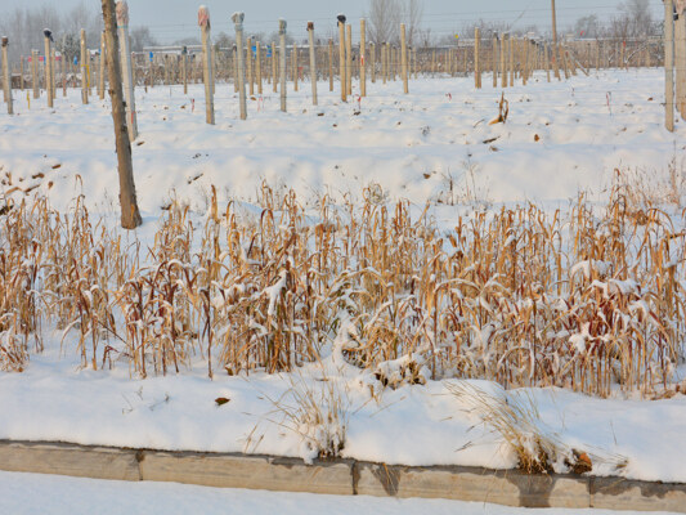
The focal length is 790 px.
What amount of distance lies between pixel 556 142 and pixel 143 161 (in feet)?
20.6

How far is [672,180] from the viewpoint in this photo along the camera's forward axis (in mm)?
8371

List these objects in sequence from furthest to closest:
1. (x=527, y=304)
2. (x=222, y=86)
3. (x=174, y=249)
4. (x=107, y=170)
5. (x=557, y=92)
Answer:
1. (x=222, y=86)
2. (x=557, y=92)
3. (x=107, y=170)
4. (x=174, y=249)
5. (x=527, y=304)

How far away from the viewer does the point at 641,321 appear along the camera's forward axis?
3.52 metres

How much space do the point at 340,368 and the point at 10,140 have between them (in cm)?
1248

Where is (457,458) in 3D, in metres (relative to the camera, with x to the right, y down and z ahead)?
(0.42, 0.73, 2.88)

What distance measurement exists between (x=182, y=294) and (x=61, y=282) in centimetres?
103

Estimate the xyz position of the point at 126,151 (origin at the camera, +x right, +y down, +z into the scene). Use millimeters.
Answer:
(-1997, -981, 7293)

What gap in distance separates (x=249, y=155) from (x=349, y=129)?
106 inches

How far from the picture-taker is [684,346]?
4151 mm

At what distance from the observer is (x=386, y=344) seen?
3.60 m

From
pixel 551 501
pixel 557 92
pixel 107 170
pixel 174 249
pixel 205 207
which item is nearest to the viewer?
pixel 551 501

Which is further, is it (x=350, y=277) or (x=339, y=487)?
(x=350, y=277)

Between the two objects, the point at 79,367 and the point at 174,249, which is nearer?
the point at 79,367

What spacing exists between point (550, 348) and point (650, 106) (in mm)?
12339

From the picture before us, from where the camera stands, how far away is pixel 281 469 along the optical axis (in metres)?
2.95

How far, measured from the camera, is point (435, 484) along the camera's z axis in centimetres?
285

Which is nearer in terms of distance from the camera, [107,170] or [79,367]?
[79,367]

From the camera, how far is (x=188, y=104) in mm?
18754

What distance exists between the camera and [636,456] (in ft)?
9.14

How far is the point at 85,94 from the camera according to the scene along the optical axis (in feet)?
65.5

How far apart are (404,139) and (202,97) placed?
10265mm

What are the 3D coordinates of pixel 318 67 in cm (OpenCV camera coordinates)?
(-114, -886, 3696)
